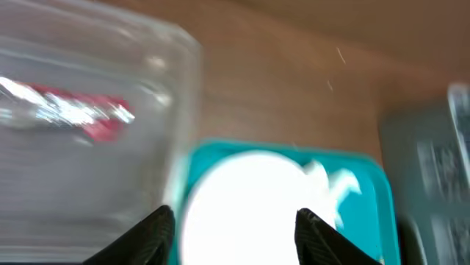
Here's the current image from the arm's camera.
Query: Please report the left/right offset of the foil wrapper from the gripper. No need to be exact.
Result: Left: 20 centimetres.
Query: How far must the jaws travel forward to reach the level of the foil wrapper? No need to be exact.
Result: Approx. 15 centimetres.
